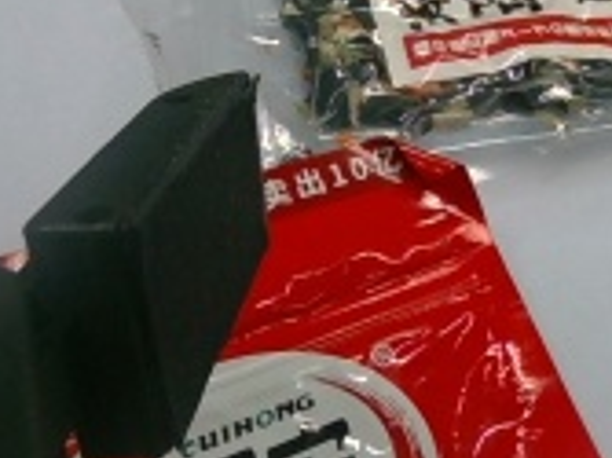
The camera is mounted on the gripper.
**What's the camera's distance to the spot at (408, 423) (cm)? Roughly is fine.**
Approximately 19 cm.

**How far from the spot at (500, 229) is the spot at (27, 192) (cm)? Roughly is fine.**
About 13 cm.

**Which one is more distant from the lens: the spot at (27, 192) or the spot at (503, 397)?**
The spot at (27, 192) is farther.

